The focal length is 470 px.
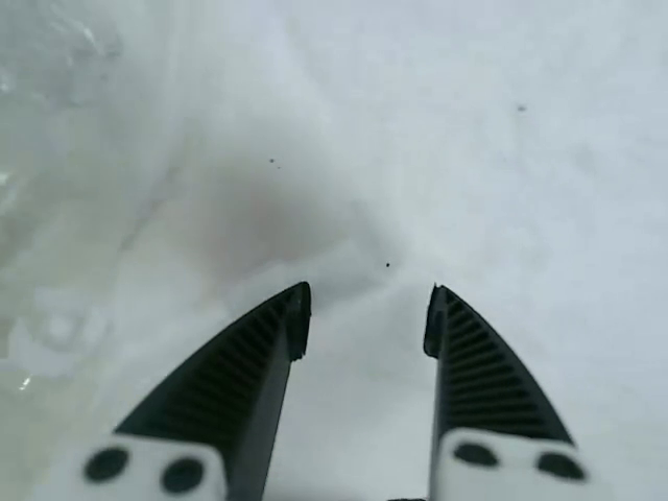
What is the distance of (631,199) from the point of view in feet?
0.395

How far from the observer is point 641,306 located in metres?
0.139

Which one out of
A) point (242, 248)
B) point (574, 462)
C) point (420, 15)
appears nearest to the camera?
point (574, 462)

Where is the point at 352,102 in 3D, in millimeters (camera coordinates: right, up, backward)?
(2, 35, -110)

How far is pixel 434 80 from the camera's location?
0.107 metres

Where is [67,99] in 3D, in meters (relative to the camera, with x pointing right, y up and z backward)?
(-0.066, 0.036, -0.113)

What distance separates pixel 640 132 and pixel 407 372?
9.8 centimetres

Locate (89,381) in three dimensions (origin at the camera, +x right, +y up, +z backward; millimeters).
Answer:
(-91, -47, -171)

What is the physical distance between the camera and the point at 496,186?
0.395 feet

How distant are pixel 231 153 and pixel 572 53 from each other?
82mm

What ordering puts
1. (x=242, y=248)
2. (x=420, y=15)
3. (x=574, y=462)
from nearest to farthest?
1. (x=574, y=462)
2. (x=420, y=15)
3. (x=242, y=248)

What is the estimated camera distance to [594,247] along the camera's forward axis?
0.129 meters

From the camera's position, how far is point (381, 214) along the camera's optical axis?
0.127 meters

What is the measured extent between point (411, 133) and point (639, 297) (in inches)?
3.36

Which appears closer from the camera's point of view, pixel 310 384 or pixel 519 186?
pixel 519 186

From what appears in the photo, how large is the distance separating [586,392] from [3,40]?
195mm

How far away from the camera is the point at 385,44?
0.103m

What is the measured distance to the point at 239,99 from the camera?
0.111 m

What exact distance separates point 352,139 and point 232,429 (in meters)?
0.070

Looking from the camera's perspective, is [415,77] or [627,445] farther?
[627,445]

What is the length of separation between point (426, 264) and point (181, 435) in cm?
8.0

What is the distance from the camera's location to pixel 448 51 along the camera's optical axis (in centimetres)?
10.3

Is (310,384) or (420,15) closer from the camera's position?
(420,15)
